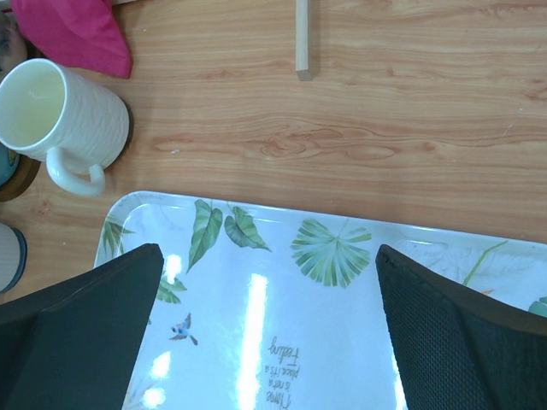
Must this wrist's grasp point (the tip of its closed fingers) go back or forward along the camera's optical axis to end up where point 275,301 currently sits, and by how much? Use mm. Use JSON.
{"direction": "forward", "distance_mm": 192}

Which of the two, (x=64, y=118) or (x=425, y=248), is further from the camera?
(x=64, y=118)

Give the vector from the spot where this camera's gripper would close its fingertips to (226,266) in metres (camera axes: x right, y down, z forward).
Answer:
(-0.043, 0.042, 0.211)

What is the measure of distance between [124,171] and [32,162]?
12.6cm

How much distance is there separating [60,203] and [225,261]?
22.5cm

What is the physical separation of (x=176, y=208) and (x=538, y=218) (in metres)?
0.333

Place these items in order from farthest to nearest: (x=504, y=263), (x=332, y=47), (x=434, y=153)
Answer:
1. (x=332, y=47)
2. (x=434, y=153)
3. (x=504, y=263)

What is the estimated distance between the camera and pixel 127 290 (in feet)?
0.388

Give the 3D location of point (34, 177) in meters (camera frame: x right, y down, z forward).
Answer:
(-0.293, -0.034, 0.452)

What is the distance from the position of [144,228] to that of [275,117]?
181 millimetres

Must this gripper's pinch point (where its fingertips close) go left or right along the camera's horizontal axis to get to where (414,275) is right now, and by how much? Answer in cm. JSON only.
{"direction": "right", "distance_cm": 4.4}

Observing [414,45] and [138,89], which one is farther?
[138,89]

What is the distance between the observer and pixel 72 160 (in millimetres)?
372

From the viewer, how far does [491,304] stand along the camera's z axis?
0.084 m

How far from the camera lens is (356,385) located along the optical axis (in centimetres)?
31.0

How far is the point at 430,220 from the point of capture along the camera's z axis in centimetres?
32.2

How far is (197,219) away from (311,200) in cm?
11.8

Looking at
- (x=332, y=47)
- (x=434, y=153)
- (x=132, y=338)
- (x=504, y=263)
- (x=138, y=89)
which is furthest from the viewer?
(x=138, y=89)

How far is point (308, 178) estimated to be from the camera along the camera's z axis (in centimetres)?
35.8

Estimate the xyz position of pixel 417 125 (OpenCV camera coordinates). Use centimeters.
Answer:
(13.4, -7.3, 33.7)

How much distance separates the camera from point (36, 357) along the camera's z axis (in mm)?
76

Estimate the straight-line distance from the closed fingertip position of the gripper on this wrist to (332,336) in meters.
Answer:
0.206

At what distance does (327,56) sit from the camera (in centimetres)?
37.2

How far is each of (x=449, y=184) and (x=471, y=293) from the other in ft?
0.845

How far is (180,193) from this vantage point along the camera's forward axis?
39.5 centimetres

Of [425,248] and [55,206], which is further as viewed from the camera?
[55,206]

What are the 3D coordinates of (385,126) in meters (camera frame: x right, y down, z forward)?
(0.107, -0.074, 0.345)
